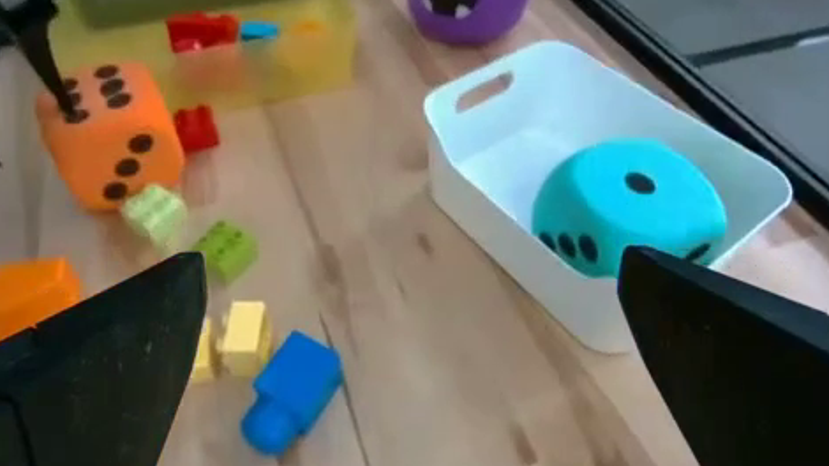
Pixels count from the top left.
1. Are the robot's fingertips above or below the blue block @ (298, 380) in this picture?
The robot's fingertips appear above the blue block @ (298, 380) in the picture.
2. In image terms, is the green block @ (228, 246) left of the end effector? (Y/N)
Y
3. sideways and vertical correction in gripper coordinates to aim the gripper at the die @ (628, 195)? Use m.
To line the gripper up with the die @ (628, 195) in its own frame, it should move 0.130 m right and 0.062 m down.
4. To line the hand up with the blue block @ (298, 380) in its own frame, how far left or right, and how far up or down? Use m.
In the gripper's own frame, pointing the fingers straight at the blue block @ (298, 380) calls for a shift of 0.050 m left and 0.148 m down.
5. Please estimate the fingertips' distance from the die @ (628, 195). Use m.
Estimated at 0.245 m.
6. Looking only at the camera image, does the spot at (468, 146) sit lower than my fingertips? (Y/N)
N.
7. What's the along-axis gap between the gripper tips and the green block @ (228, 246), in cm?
Something like 24.4 cm.
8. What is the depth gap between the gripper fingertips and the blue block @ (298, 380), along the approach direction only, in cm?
The blue block @ (298, 380): 15.1 cm.
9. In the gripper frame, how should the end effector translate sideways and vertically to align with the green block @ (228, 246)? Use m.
The alignment correction needed for the green block @ (228, 246) in the gripper frame is 0.107 m left and 0.116 m down.
